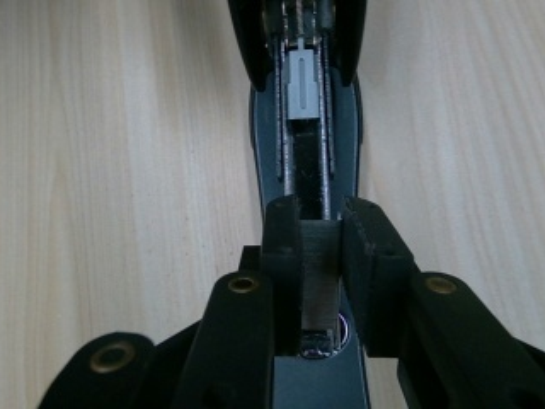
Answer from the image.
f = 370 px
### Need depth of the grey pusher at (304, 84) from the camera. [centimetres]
Roughly 14.5 centimetres

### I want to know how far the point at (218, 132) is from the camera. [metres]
Roughly 0.191 metres

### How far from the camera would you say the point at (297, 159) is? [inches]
Roughly 5.7 inches

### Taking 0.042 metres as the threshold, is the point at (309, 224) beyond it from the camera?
Yes

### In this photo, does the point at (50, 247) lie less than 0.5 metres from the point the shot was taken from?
Yes

